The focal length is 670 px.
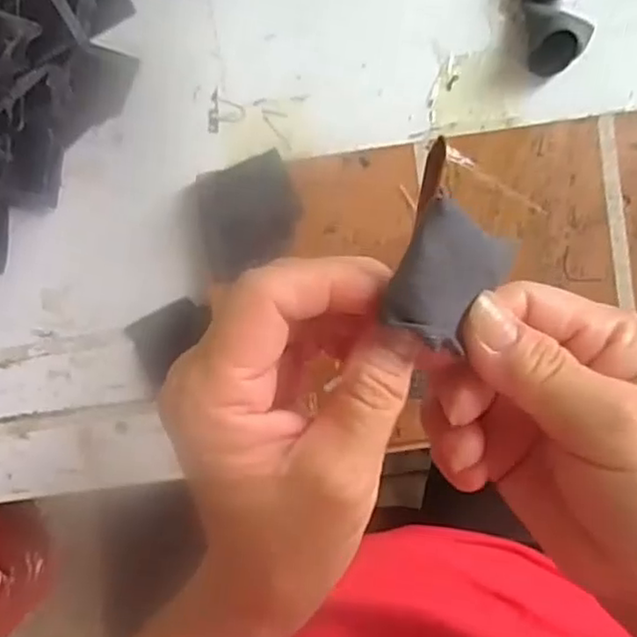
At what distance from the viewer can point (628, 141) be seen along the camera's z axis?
15.72 inches

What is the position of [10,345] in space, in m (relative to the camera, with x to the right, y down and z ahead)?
(-0.197, 0.019, 0.429)

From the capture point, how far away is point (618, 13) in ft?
1.375

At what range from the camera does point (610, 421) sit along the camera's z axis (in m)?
0.181

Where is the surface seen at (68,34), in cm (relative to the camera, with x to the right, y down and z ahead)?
(-15.2, -17.1, 42.2)

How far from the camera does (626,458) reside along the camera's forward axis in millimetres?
180

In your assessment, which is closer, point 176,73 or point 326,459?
point 326,459

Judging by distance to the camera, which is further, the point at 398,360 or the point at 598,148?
the point at 598,148

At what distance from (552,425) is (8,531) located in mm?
1110

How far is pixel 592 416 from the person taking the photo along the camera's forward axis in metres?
0.183

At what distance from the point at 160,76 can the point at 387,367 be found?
0.328 metres

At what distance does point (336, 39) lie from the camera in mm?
431

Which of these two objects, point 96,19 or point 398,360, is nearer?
point 398,360

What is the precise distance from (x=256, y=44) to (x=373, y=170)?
0.114 metres

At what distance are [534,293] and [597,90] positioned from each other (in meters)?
0.266

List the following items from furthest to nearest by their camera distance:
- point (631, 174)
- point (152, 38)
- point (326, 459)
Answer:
point (152, 38) > point (631, 174) > point (326, 459)

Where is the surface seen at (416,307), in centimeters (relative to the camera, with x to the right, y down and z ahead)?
(2.5, -0.2, 17.3)

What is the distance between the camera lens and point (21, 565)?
1.101 meters

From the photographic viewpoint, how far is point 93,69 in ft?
1.413

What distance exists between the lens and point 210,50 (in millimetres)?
436

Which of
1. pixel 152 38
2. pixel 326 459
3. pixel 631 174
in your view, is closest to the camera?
pixel 326 459

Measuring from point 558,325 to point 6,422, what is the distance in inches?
14.07

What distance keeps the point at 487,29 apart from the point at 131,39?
8.77 inches
